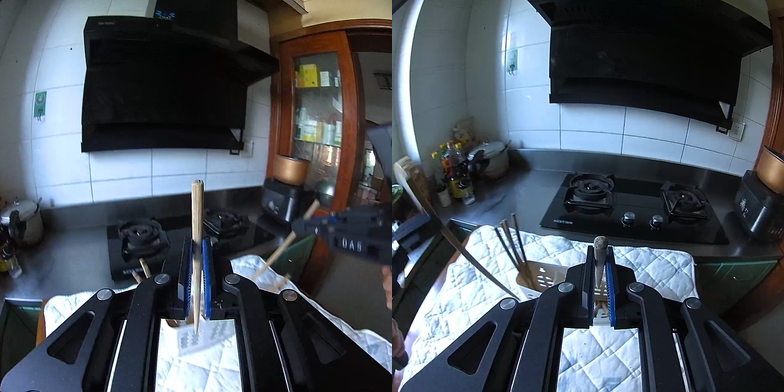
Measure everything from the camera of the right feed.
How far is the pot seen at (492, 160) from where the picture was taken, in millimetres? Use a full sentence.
The pot seen at (492, 160) sits 867 millimetres from the camera.
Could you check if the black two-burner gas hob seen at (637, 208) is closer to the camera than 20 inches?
No
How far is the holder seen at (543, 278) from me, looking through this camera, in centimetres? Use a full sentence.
The distance from the camera to the holder seen at (543, 278) is 35.5 centimetres.
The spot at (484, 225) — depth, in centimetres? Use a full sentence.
Looking through the camera, the spot at (484, 225) is about 61.5 centimetres away.
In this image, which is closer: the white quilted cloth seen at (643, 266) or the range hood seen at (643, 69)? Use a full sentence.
Of the white quilted cloth seen at (643, 266) and the range hood seen at (643, 69), nearest the camera position is the white quilted cloth.
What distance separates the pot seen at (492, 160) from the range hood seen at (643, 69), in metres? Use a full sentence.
The 3D distance between the pot seen at (492, 160) and the range hood seen at (643, 69) comes to 0.837 metres.
